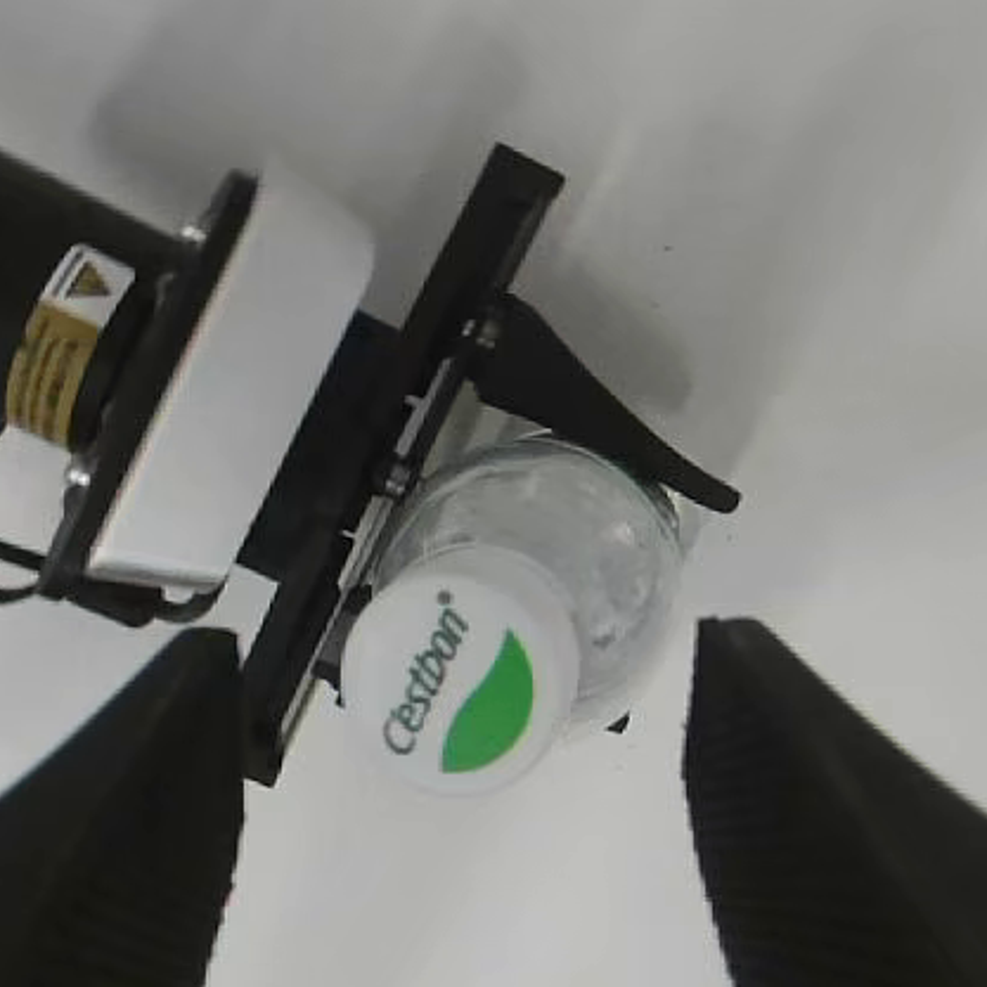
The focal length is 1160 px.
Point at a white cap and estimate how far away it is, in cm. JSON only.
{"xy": [462, 656], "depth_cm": 14.2}
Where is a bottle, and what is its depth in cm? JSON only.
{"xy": [526, 578], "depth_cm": 14.6}
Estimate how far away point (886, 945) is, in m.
0.07
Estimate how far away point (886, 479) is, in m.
0.30
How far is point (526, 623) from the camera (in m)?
0.14
